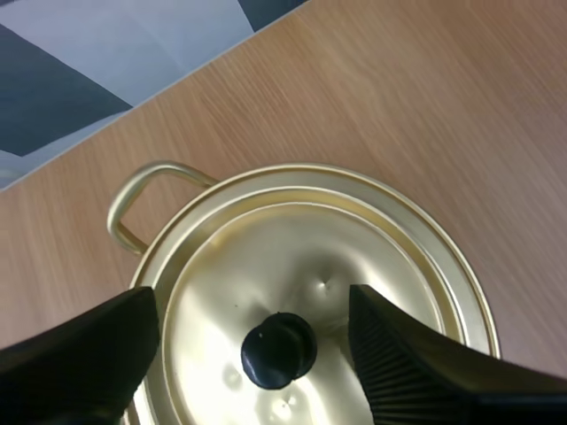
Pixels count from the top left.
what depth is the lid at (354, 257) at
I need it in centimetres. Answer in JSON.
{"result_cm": 16.5}
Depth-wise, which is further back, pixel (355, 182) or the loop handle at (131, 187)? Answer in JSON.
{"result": "loop handle at (131, 187)"}
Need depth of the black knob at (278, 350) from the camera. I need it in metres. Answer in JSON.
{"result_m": 0.129}
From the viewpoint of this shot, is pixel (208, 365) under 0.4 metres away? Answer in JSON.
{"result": true}
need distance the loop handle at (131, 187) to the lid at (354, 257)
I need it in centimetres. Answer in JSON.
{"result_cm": 19.8}
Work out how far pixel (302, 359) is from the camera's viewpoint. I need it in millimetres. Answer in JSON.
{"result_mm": 131}
